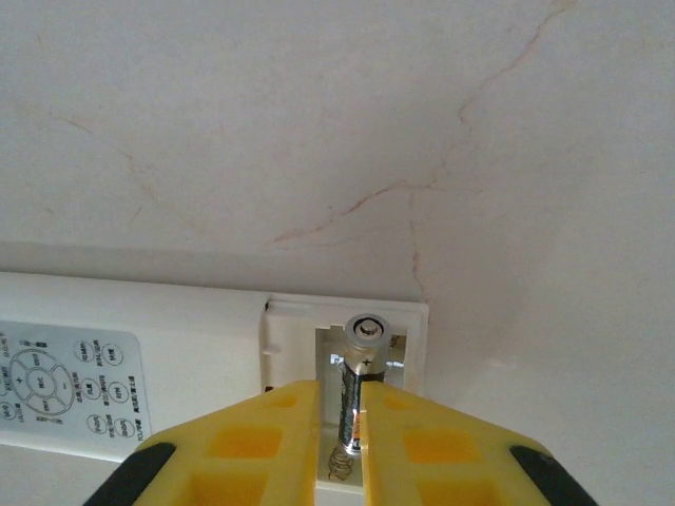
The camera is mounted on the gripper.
[request] How much distance lies between the spring near (338, 458) and the battery near (365, 347), point to point? (Unit: millimeters)
[reply] 38
[request] The spring near (338, 458) — depth? (Unit: millimeters)
[reply] 105
[request] For this image, determine the depth of the point at (378, 138). (Unit: millimeters)
[reply] 96
[request] Camera-wise, the point at (397, 185) or the point at (407, 454), which is closer?
[reply] point at (407, 454)
[request] Give the depth of the battery near (365, 347) relative to the camera. (Unit: millimeters)
[reply] 86
[request] the camera and the point at (590, 215) less than 200 millimeters apart?
[reply] Yes
